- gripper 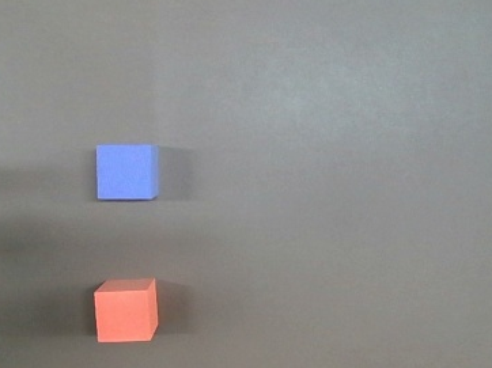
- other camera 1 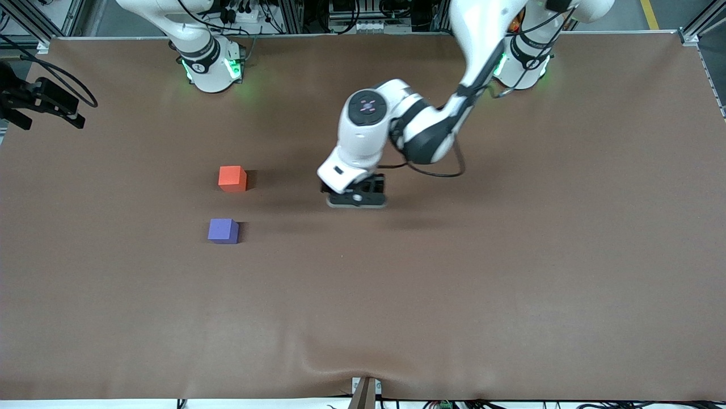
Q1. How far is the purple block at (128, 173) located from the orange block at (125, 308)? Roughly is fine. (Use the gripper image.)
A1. Close to 6 inches.

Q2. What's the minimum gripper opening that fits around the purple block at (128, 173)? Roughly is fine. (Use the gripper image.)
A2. Roughly 3 inches.

